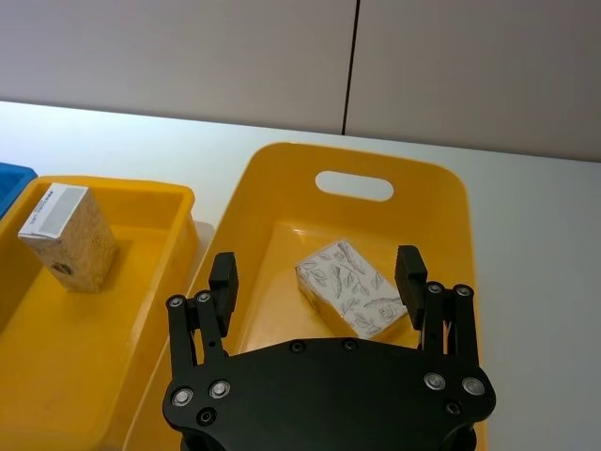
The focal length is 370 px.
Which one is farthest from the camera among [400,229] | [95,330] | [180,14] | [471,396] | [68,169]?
[68,169]

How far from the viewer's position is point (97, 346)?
1.144ft

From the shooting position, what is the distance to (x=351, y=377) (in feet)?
0.356

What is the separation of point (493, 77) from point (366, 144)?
7.06 inches

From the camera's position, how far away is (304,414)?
10.0cm

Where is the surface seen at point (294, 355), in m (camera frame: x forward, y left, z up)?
(0.117, 0.002, -0.042)

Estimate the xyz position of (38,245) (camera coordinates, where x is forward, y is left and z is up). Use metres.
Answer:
(0.313, 0.227, -0.018)

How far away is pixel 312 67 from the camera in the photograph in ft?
1.559

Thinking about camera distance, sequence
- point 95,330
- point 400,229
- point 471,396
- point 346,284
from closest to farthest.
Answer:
point 471,396
point 346,284
point 95,330
point 400,229

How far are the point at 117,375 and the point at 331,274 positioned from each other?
0.175m

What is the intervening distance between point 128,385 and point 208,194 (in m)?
0.262

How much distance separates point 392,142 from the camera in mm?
541

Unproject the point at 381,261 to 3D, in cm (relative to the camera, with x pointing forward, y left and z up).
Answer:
(41.5, -8.9, -4.2)

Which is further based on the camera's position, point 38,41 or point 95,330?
point 38,41

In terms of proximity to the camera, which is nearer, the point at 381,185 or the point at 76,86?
the point at 381,185

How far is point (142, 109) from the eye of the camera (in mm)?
581

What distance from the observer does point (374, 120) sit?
51.9 centimetres

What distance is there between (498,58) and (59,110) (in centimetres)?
63.5

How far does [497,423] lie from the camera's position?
1.044 feet

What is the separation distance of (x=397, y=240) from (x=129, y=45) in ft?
1.448

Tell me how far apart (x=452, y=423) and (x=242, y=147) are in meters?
0.488

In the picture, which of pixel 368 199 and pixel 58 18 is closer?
pixel 368 199

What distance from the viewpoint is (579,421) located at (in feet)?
1.051
